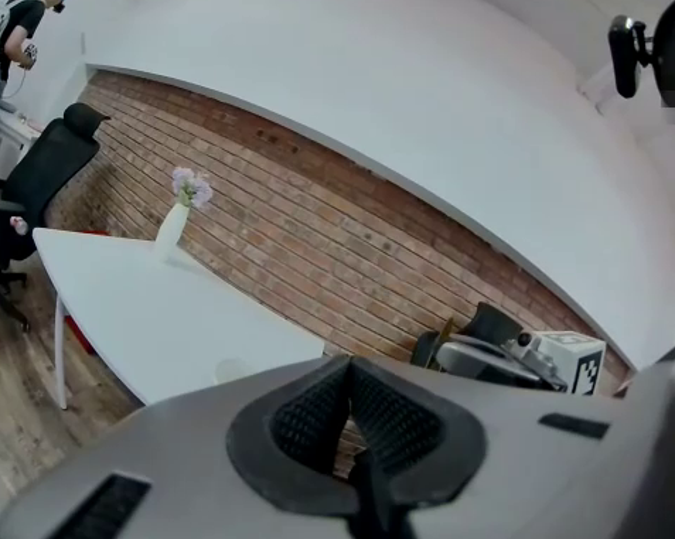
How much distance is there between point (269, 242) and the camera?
841 mm

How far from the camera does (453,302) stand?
2.742 feet

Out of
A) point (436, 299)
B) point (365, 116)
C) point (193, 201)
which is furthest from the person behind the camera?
point (436, 299)

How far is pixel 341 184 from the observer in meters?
0.823

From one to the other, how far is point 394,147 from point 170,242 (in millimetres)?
864

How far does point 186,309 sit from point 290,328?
0.382 meters

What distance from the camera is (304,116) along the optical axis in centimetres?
68.1

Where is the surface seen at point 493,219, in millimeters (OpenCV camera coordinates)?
(595, -182, 686)

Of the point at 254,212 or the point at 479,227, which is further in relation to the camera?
the point at 254,212

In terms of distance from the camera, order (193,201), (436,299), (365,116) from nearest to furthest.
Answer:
(193,201) → (365,116) → (436,299)

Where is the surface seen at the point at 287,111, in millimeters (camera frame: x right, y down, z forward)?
(-198, -601, 682)

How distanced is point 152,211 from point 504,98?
1797 millimetres

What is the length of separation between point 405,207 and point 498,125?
1.902 ft

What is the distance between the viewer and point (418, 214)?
81.9cm

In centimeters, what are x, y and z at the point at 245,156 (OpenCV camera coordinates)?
(-41.2, -49.2, 82.8)

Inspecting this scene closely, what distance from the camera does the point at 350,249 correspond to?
2.736 ft

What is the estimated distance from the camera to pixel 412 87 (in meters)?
0.661

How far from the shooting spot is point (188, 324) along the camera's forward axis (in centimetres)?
47.2

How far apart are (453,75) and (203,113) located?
1.224 m

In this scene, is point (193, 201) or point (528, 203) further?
point (528, 203)

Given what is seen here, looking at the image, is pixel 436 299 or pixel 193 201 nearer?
pixel 193 201

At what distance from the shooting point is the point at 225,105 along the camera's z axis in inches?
32.22

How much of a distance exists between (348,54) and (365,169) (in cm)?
53.6
